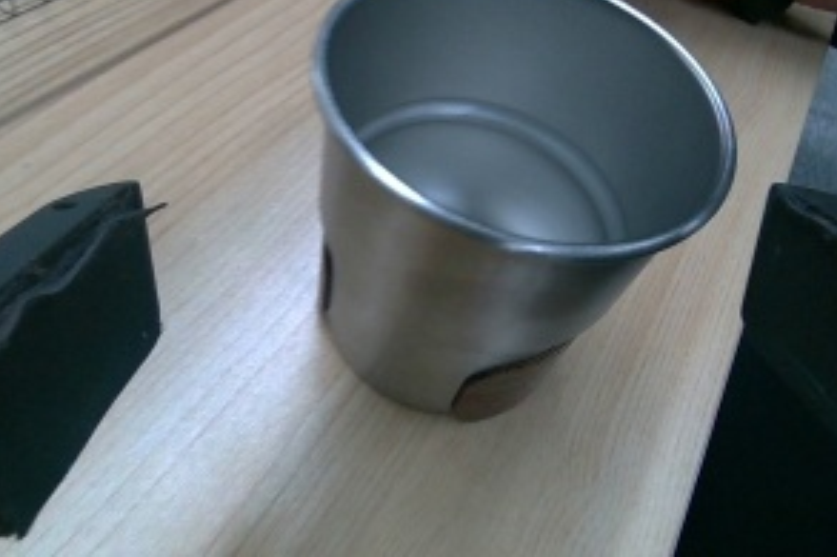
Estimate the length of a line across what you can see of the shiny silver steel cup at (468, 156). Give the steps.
Physical size ≈ 7.4 cm
Edges: (331, 14), (611, 304)
Size in the image = √((611 − 331)² + (304 − 14)²) = 403 px
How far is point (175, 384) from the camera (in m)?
0.151
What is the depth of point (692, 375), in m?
0.175
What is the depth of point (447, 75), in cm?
15.3
